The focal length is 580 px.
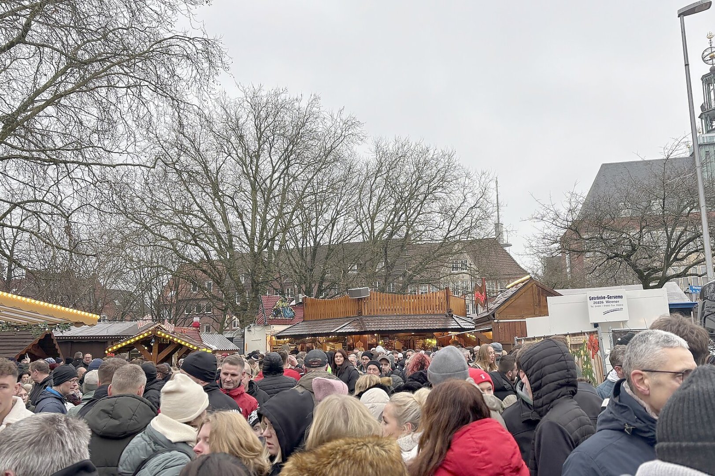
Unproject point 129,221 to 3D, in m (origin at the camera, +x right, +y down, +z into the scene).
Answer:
(-5.12, -0.37, 13.01)

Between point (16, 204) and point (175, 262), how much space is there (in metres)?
22.9

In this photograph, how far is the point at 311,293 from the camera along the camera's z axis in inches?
1444

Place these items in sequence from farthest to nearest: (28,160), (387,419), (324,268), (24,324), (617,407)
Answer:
(324,268) > (24,324) > (28,160) > (387,419) > (617,407)

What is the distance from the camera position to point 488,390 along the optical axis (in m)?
5.38

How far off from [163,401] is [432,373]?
222cm

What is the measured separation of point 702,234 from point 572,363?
17.5 m

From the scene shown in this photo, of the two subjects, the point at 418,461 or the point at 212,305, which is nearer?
the point at 418,461

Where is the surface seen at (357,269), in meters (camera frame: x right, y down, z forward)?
(0.00, 1.93, 36.06)

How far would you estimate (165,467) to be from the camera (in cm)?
344

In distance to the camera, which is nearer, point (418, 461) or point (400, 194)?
point (418, 461)

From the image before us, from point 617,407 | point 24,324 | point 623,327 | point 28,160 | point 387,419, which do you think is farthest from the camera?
point 623,327

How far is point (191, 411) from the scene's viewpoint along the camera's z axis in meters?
3.95

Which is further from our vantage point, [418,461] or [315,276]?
[315,276]

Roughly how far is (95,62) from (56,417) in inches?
287

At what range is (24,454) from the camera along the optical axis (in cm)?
269

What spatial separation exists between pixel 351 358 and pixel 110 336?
13980mm

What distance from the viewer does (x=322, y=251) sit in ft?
128

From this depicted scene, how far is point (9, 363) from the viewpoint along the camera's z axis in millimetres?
4578

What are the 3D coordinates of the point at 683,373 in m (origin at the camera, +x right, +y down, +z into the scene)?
(1.43, 0.59, 2.53)

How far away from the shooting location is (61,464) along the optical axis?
272cm

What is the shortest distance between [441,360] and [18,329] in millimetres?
9510

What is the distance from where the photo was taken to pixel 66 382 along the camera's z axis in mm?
6879
